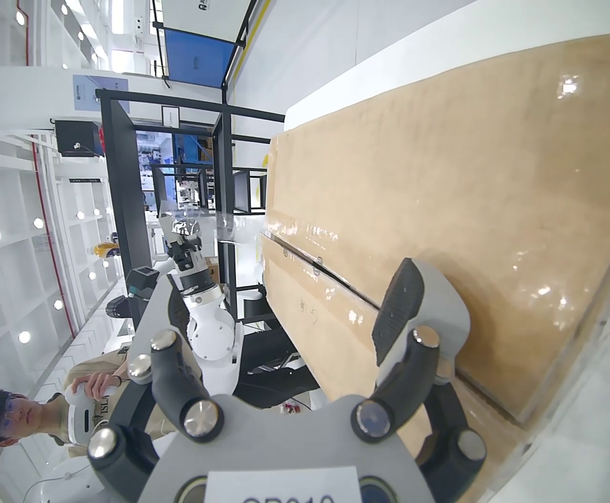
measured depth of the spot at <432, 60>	25.4 cm
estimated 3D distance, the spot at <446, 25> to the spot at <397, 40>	104.1 cm
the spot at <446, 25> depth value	23.3 cm
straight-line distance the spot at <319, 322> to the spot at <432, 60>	33.0 cm
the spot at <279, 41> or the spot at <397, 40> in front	the spot at <397, 40>
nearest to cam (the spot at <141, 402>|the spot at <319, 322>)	the spot at <141, 402>
